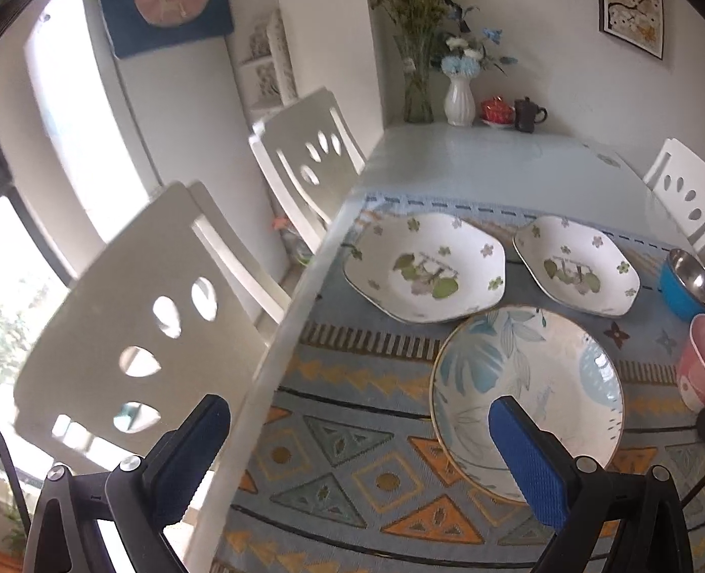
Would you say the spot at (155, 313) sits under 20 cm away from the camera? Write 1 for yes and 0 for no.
0

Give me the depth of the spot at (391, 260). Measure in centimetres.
About 39.3 cm from the camera.

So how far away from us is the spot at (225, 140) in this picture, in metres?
0.945 m.

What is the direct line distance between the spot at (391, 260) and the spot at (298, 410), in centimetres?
It comes to 21.7 cm.

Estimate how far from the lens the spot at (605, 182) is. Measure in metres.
Somewhere near 0.534 m.

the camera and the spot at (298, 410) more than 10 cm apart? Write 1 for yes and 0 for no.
1

